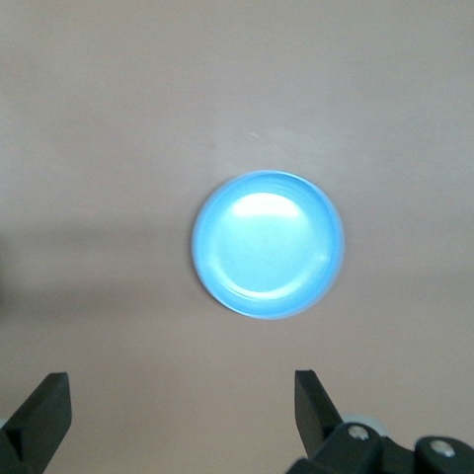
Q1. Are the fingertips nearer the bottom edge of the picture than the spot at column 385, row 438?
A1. No.

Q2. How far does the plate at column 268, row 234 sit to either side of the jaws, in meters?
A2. 0.095 m right.

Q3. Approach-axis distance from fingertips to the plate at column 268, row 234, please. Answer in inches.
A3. 13.9 in or so.

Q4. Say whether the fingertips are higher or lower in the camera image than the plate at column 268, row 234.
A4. The fingertips are lower in the camera image.

